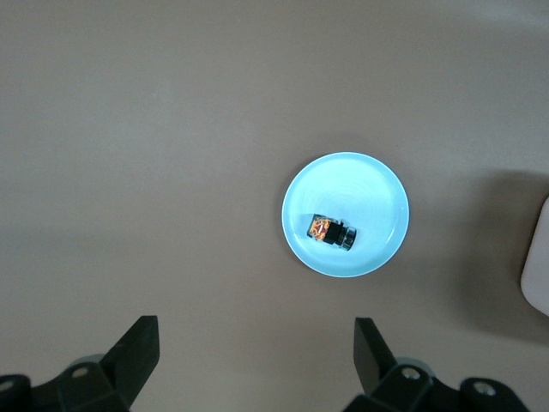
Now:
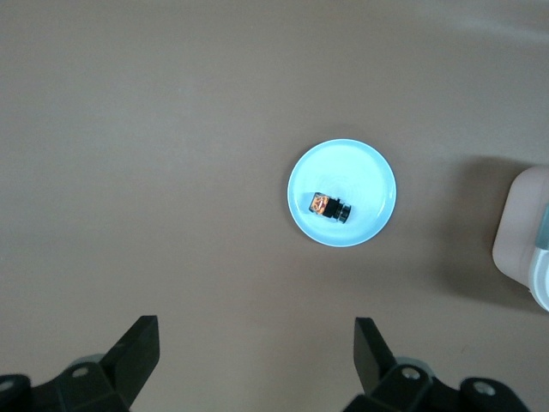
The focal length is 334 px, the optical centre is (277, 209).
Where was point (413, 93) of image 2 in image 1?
[429, 97]
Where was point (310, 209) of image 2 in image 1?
[309, 234]
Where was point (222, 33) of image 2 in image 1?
[204, 28]
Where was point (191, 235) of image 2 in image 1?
[171, 263]
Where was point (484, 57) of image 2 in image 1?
[512, 53]
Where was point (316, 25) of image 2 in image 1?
[314, 17]
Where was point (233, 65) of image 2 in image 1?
[217, 65]
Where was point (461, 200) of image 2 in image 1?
[483, 221]
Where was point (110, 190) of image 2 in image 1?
[76, 211]
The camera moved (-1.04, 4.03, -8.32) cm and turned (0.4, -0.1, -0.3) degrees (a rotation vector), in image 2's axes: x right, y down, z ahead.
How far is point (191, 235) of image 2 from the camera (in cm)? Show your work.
Match in image 1: (171, 263)
Lens distortion: small
Without the rotation = (171, 263) rotated by (-0.4, 0.1, 0.3) degrees = (171, 265)
Disparity in y = 265 - 235 = 30 px
Pixels from centre = 265 - 209 = 56 px
Depth = (focal length · move down - pixels from centre · move ahead) / disparity = (334 · 4.03 - 56 · (-8.32)) / 30 = (1346.02 - (-465.92)) / 30 = 1811.94 / 30 = 60.4 cm
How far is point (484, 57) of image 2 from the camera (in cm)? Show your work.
Match in image 1: (512, 53)
Lens distortion: small
Without the rotation = (512, 53) rotated by (-0.4, 0.1, 0.3) degrees = (513, 57)
Disparity in x = 513 - 484 = 29 px
Pixels from centre = 513 - 277 = 236 px
Depth = (focal length · move right - pixels from centre · move ahead) / disparity = (334 · (-1.04) - 236 · (-8.32)) / 29 = (-347.36 - (-1963.52)) / 29 = 1616.16 / 29 = 55.7 cm
